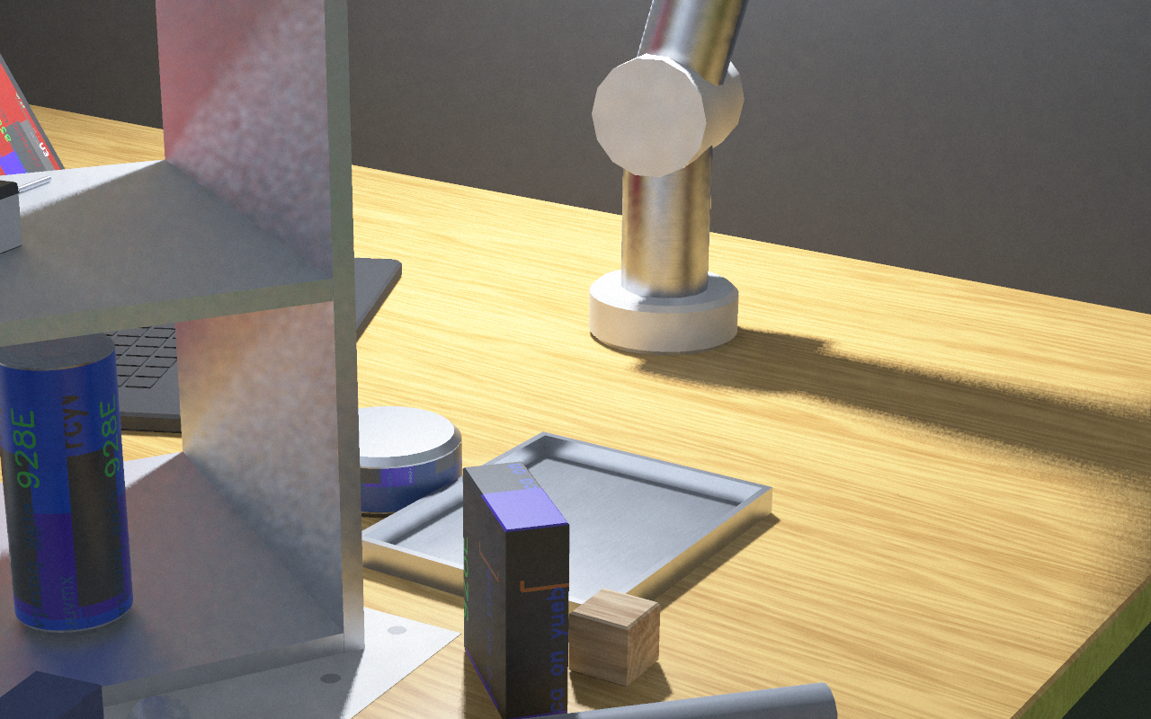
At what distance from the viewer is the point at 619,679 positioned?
0.83 metres

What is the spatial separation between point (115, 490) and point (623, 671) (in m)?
0.24

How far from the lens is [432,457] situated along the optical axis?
1005 millimetres

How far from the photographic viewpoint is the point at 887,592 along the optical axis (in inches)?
36.58

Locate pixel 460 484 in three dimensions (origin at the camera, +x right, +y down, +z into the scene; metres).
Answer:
(-0.062, 0.068, 1.018)

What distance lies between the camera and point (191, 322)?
1012 millimetres

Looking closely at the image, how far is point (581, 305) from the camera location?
53.99 inches

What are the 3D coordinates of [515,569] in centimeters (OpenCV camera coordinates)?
(-2.5, 8.7, 78.0)

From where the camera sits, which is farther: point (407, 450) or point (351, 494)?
point (407, 450)

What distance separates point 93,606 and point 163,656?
0.137 feet

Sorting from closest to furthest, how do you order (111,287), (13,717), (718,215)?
(13,717)
(111,287)
(718,215)

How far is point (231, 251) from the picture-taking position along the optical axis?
0.84 metres

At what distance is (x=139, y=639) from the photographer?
0.85 meters

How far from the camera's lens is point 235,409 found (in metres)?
0.96

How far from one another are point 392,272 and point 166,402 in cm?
30.2

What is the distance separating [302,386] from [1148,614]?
0.44 m
